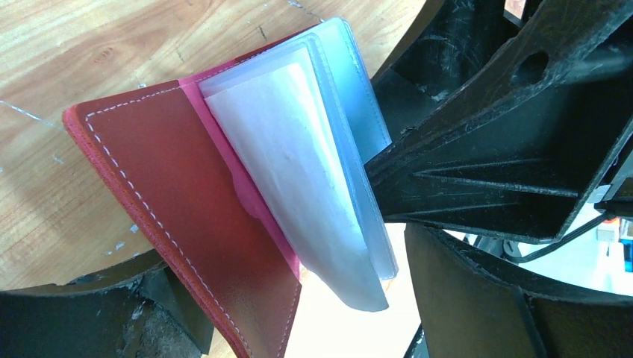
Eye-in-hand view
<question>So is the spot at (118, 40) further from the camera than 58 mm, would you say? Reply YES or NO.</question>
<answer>YES</answer>
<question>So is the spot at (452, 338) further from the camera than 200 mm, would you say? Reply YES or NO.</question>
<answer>NO</answer>
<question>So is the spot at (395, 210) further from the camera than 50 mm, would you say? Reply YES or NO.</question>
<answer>YES</answer>
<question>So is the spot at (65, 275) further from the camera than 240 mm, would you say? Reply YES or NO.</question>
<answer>NO</answer>
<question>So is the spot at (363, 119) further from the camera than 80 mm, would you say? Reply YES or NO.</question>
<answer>YES</answer>
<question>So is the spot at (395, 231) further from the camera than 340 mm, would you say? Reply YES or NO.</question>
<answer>NO</answer>
